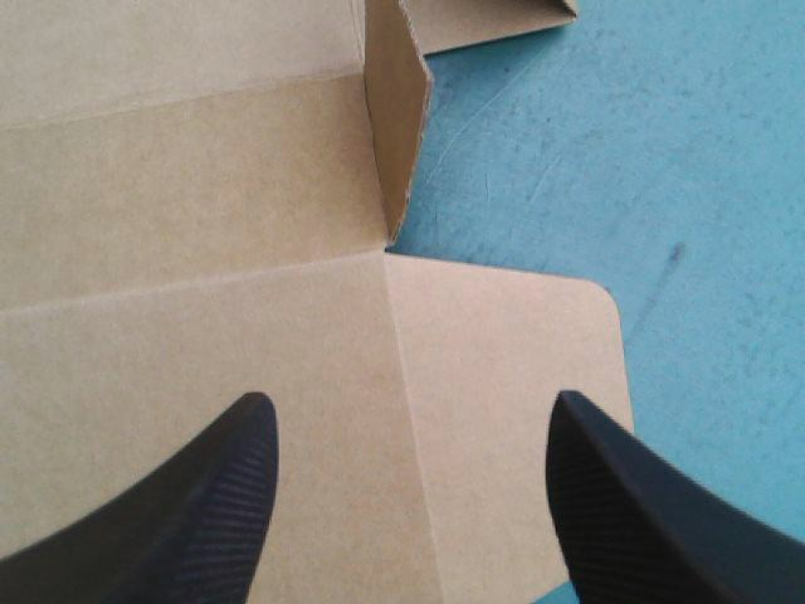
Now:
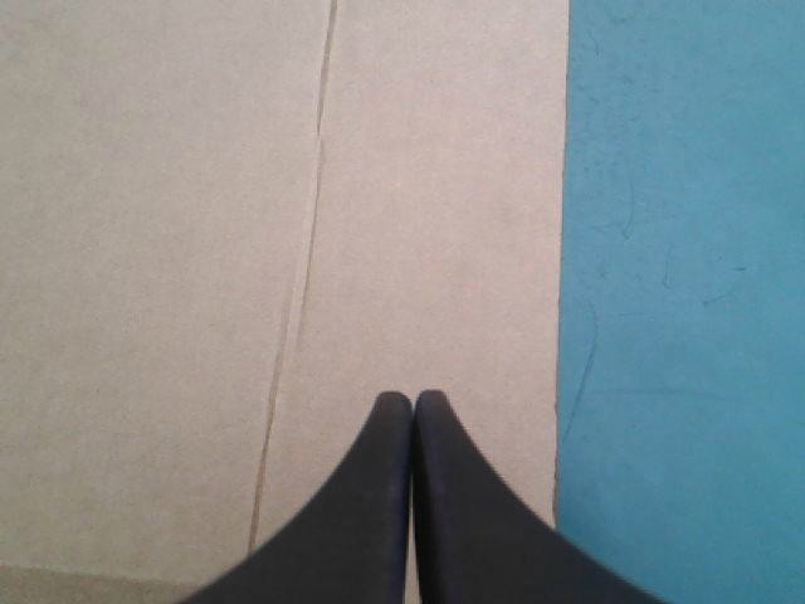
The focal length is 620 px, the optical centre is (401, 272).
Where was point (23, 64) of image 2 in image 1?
[132, 340]
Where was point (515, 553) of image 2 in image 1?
on the gripper
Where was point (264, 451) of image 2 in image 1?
out of view
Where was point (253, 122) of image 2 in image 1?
[317, 479]
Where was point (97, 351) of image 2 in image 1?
out of view
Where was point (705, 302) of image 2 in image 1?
out of view
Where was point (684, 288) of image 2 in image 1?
out of view
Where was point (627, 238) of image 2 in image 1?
out of view
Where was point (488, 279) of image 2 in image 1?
out of view
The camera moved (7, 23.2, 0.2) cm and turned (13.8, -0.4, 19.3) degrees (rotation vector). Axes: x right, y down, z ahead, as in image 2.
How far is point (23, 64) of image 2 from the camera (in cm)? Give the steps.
Same point in image 1: (132, 340)
Lens distortion: small
With the camera's turn undone = (132, 340) rotated by (-13.8, 0.4, -19.3) degrees = (183, 589)
Disparity in y = 589 - 64 = 525 px
Pixels from centre = 589 - 272 = 317 px
Depth = (focal length * move down - pixels from centre * move ahead) / disparity = (620 * 23.2 - 317 * 0.2) / 525 = (14384 - 63.4) / 525 = 14320.6 / 525 = 27.3 cm
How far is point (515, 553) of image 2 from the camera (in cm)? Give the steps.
Same point in image 1: it moves with the camera, so can't triangulate
Estimated depth ~ 6.9 cm
